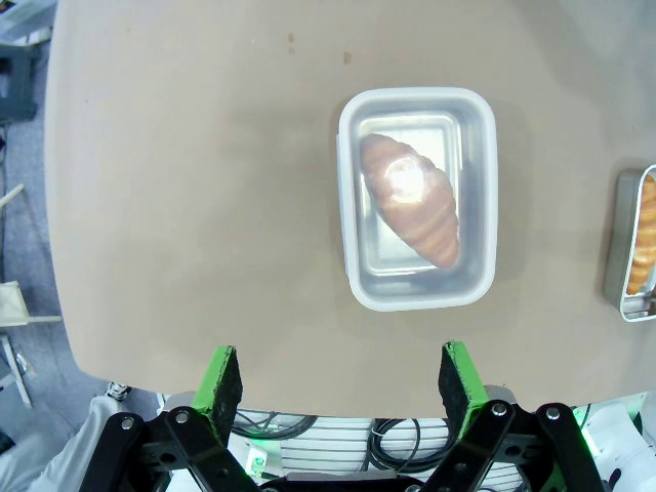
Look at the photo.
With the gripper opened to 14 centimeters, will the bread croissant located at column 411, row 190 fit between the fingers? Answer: yes
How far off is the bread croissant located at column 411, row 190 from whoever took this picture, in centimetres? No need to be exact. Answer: approx. 31 centimeters
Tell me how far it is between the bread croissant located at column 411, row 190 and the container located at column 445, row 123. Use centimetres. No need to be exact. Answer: approx. 9 centimeters
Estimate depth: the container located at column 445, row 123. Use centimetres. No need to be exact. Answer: approx. 33 centimeters
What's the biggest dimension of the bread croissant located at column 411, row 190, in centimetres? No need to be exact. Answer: approx. 13 centimeters
